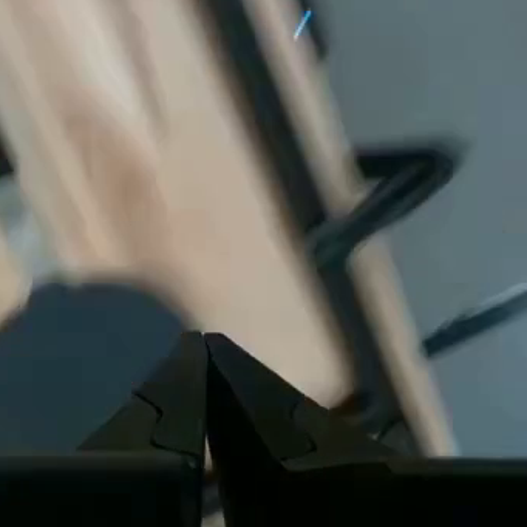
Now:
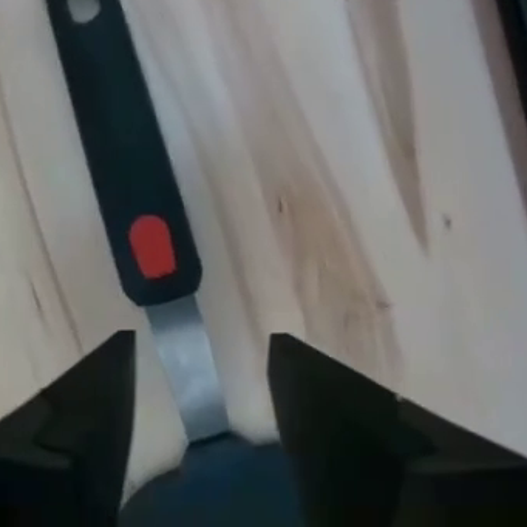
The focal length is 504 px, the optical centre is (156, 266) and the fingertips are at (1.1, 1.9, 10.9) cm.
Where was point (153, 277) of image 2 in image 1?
out of view
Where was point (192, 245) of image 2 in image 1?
[6, 145]
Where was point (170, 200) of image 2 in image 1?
out of view
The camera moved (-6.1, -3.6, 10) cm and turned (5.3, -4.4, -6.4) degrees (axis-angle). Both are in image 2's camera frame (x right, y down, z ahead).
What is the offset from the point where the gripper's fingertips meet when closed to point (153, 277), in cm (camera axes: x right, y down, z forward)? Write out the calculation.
Same point in image 1: out of view, so can't triangulate
Depth ≈ 15.6 cm
Right of the camera = (x - centre x) · depth / focal length = (153 - 156) · 15.6 / 504 = -0.1 cm
Down from the camera = (y - centre y) · depth / focal length = (277 - 266) · 15.6 / 504 = 0.3 cm
From the fingertips = (right, down, depth) - fingertips = (-0.1, 0.3, 15.6) - (1.1, 1.9, 10.9) = (-1.2, -1.6, 4.7) cm
Between the fingers? no
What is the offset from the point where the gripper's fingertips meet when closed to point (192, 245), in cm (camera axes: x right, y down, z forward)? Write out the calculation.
Same point in image 1: (6, 145)
Lens distortion: small
Without the rotation = (6, 145) rotated by (-5.3, 4.4, 6.4) degrees = (61, 182)
Shift in x = 61 - 192 = -131 px
Pixels from centre = 61 - 156 = -95 px
Depth = (focal length · move right - pixels from centre · move ahead) / shift = (504 · (-6.1) - (-95) · 10) / (-131) = (-3074.4 - (-950)) / (-131) = -2124.4 / (-131) = 16.2 cm
Right of the camera = (x - centre x) · depth / focal length = (192 - 156) · 16.2 / 504 = 1.2 cm
Down from the camera = (y - centre y) · depth / focal length = (245 - 266) · 16.2 / 504 = -0.7 cm
From the fingertips = (right, down, depth) - fingertips = (1.2, -0.7, 16.2) - (1.1, 1.9, 10.9) = (0.1, -2.6, 5.3) cm
Between the fingers? no
